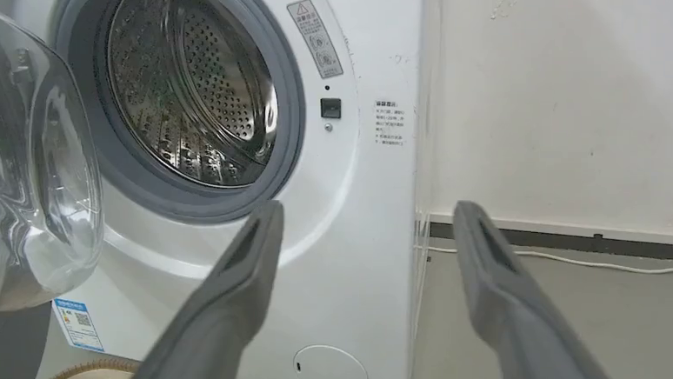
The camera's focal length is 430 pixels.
**Let me know the depth of the drum seen at column 184, row 81. Use millimetres. No need to be exact.**
776 millimeters.

**Estimate how far from the lens the surface at column 536, row 245 is. Use millimetres. No need to be exact.**
991 millimeters.

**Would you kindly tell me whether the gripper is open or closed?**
The gripper is open.

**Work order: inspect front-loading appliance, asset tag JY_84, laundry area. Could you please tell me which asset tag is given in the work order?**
The asset tag given in the work order is JY_84.

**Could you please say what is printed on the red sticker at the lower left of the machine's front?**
The sticker is blue and white, not red.

**What is the true 3D distance from the surface at column 586, row 154 to the drum seen at column 184, row 81, in millimetres? No need to be exact.**
820 millimeters.

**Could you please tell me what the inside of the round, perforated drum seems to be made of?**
Shiny metal

**Please verify whether the lens is less than 430 millimeters from the surface at column 537, row 155.**
No.

